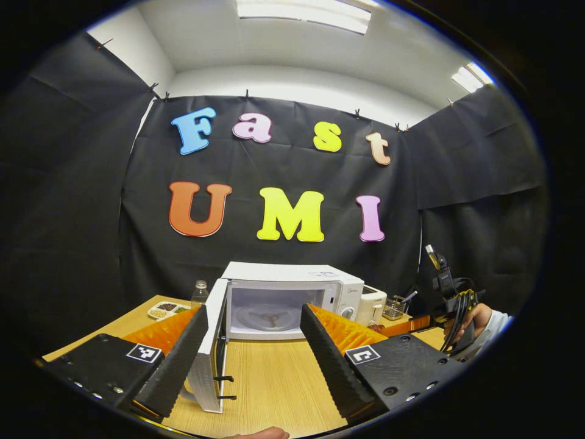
[request] hey which is further back, the spot at [306, 127] or the spot at [169, 138]
[reply] The spot at [306, 127], it's more distant.
[request] How much deeper does the spot at [324, 131] sit in the image than the spot at [303, 342]? Give it in inches. Roughly is fine.
[reply] 26 inches more distance.
[request] Looking at this photo, what's the depth of the spot at [408, 253]? Give it in inches. Roughly is fine.
[reply] Its depth is about 44 inches.
[request] Can you tell how far the spot at [116, 317] is from the camera? Give it in inches. Roughly is fine.
[reply] Maybe 21 inches.
[request] Guess how far the spot at [408, 192] is from the lens. Give it in inches. Roughly is fine.
[reply] I'd say 47 inches.
